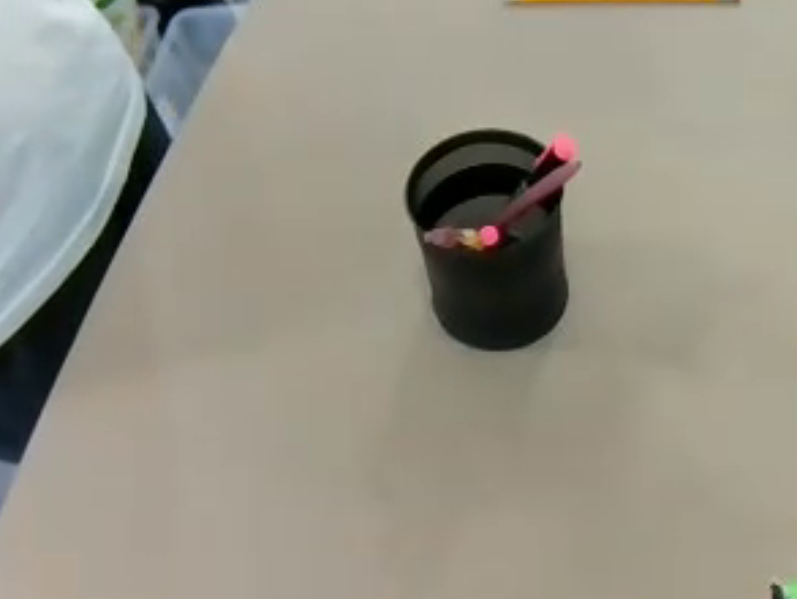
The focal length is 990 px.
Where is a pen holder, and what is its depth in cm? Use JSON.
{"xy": [496, 295], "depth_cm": 52.3}
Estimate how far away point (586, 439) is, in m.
0.543
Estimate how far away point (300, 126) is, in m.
0.679
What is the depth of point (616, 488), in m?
0.527
